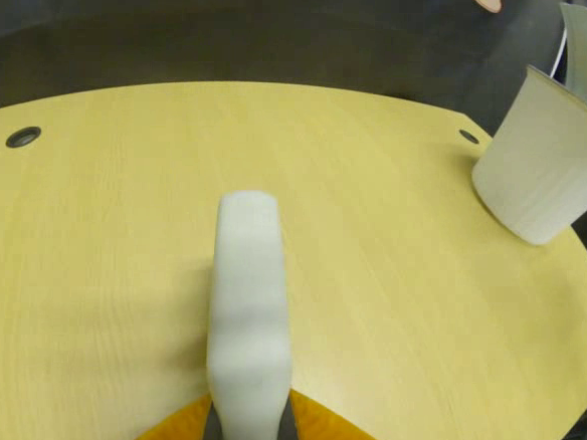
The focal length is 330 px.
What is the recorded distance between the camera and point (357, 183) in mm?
431

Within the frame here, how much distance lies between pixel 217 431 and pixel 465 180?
1.945ft

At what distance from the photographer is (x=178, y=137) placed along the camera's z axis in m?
0.410

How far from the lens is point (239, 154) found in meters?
0.412

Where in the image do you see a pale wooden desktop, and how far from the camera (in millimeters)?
[55, 286], 221 millimeters

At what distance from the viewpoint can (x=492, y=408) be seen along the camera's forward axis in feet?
0.786

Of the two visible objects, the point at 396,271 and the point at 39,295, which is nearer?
the point at 39,295

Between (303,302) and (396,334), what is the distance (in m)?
0.100

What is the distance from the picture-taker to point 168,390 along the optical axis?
193 mm

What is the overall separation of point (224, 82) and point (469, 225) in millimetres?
512

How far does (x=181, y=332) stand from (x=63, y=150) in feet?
1.070

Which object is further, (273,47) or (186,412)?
(273,47)

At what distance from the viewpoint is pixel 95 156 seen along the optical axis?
1.143ft

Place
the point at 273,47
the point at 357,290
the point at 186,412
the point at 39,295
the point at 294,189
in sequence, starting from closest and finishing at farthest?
1. the point at 186,412
2. the point at 39,295
3. the point at 357,290
4. the point at 294,189
5. the point at 273,47

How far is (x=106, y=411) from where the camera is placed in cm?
16.5

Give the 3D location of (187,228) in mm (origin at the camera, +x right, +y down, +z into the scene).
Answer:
(-105, 8, 307)

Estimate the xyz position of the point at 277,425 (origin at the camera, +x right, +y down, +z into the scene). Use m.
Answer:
(-0.003, 0.095, 0.107)

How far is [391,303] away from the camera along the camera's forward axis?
12.00 inches
